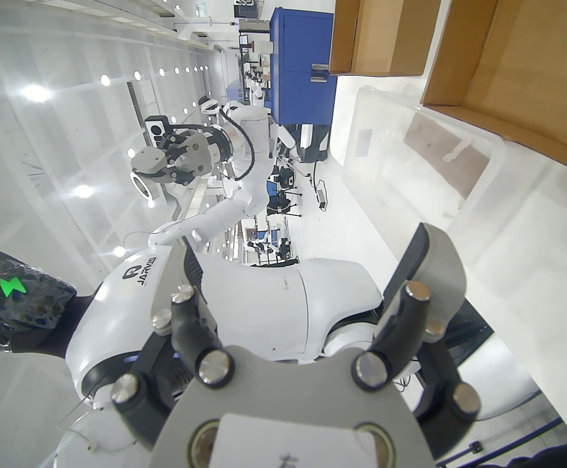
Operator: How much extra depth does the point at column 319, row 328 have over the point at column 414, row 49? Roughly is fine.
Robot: 5 in
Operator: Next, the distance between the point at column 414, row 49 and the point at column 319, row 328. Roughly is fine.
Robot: 21 in
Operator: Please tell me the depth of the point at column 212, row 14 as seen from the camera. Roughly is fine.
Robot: 212 in
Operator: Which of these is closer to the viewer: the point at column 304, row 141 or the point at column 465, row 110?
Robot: The point at column 465, row 110
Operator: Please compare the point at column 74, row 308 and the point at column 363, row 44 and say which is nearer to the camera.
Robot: The point at column 74, row 308
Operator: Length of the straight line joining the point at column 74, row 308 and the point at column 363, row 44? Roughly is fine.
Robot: 35 in
